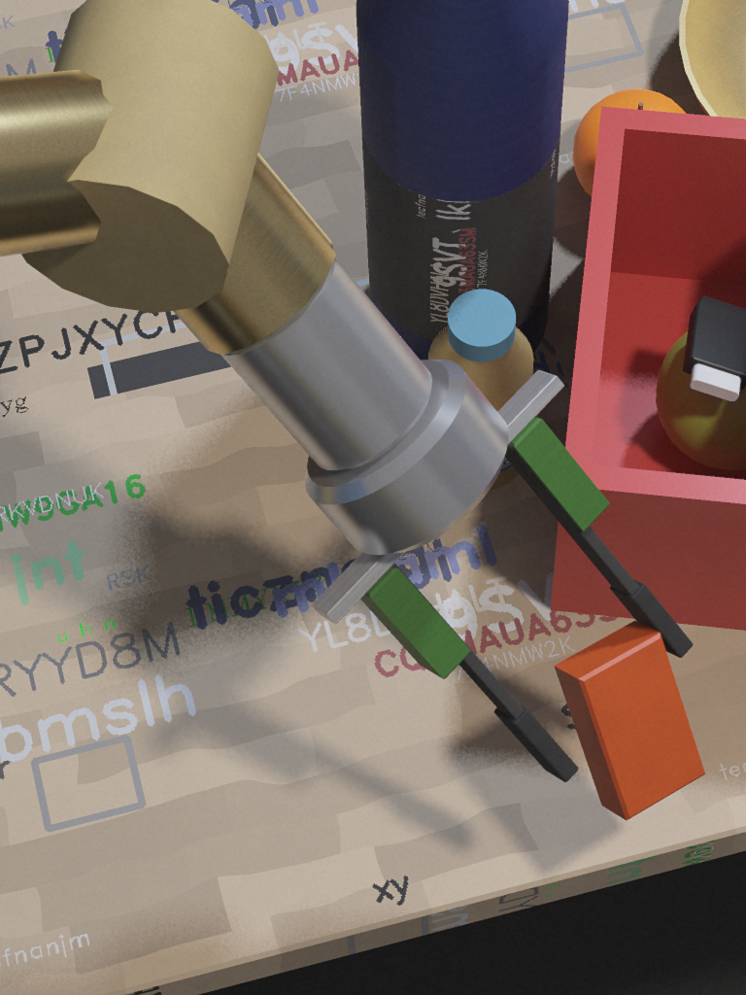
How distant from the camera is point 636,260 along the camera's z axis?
1.20 m

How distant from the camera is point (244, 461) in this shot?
1.17 m

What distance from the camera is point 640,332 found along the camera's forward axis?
3.912ft

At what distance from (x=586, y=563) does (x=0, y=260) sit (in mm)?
352

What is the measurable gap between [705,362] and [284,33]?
347 mm

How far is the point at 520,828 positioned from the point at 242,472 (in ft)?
0.73

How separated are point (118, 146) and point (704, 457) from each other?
421mm

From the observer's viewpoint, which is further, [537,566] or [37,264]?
[537,566]

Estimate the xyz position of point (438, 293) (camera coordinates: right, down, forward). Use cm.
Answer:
(3.0, -9.3, 111.3)

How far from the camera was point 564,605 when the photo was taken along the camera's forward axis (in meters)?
1.12

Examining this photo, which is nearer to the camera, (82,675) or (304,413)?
(304,413)

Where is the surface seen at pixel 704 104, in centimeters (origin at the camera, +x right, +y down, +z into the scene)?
(16.5, -19.5, 120.2)

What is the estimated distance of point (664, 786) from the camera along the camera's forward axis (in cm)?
97.2

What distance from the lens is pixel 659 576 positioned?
1.08 metres

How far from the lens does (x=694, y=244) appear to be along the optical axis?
3.870 ft

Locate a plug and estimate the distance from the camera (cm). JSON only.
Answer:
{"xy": [716, 349], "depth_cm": 108.0}

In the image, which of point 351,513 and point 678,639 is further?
point 678,639

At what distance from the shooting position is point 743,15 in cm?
126.9
